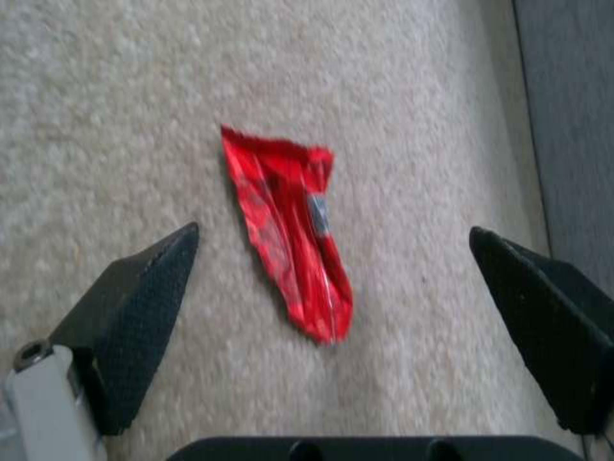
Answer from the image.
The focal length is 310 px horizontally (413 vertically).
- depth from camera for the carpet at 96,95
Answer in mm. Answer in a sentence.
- Looking through the camera, the carpet at 96,95 is about 131 millimetres away.
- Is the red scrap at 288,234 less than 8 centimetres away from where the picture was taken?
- no
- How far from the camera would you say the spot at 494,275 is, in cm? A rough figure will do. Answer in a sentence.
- The distance from the camera to the spot at 494,275 is 11 centimetres.
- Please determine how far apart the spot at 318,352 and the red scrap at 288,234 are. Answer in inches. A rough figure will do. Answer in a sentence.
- The distance separating the spot at 318,352 and the red scrap at 288,234 is roughly 2 inches.
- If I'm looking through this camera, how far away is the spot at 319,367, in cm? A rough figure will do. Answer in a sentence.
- The spot at 319,367 has a depth from the camera of 16 centimetres.
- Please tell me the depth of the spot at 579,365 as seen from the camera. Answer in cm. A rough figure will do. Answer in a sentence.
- The spot at 579,365 appears at a camera distance of 7 centimetres.
